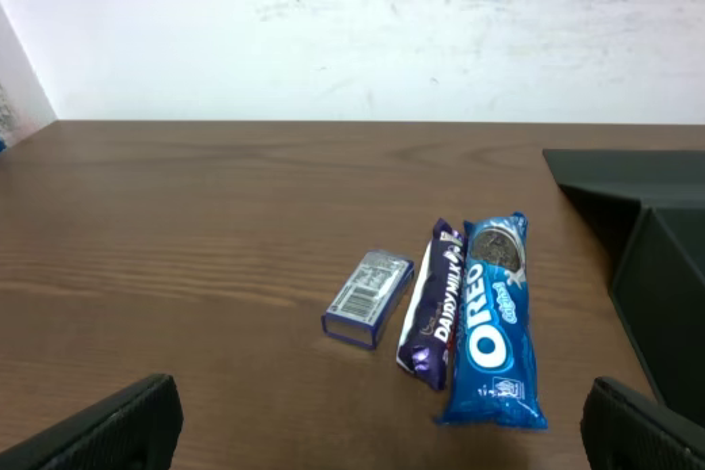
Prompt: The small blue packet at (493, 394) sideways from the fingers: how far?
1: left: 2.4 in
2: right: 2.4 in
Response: 2

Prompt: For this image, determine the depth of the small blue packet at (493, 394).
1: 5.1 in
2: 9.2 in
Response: 2

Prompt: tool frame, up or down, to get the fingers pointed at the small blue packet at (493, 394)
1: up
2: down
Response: 2

